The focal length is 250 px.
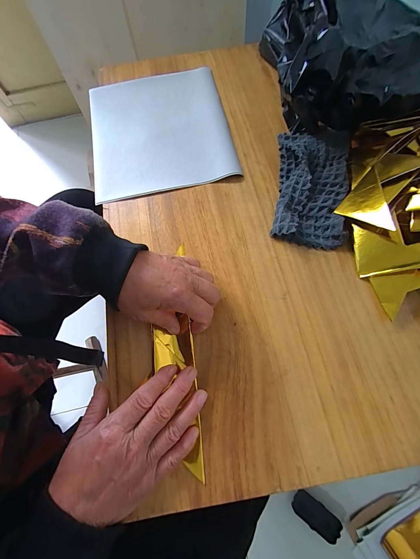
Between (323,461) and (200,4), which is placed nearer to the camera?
(323,461)

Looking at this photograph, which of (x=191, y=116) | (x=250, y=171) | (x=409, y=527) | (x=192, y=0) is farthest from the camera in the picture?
(x=192, y=0)

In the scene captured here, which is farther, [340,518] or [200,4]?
[200,4]

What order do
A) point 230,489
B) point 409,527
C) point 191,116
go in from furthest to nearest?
point 409,527, point 191,116, point 230,489

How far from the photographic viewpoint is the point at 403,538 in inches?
21.47

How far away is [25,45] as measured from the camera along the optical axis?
761 mm

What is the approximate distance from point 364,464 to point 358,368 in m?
0.086

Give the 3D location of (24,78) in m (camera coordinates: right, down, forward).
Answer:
(-0.657, -0.711, 0.874)

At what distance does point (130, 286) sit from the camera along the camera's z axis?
0.223 meters

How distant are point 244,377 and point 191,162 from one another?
303 millimetres

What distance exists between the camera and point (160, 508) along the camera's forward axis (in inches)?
8.95

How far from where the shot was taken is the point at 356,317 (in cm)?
28.1

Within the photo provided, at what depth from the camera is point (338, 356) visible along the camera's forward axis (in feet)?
0.874

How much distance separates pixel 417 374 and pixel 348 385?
74mm

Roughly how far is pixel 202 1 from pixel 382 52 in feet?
2.263

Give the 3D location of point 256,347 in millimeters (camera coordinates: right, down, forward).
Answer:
(52, 76, 274)

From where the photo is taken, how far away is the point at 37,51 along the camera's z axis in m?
0.774

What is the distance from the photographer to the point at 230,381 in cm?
26.3

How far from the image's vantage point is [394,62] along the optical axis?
0.317 m

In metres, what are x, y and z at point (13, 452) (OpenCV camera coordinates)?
(-0.204, 0.180, 0.256)

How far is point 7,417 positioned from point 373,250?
0.438 m

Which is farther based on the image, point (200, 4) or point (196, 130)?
point (200, 4)

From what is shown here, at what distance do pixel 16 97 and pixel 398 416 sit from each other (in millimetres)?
1405
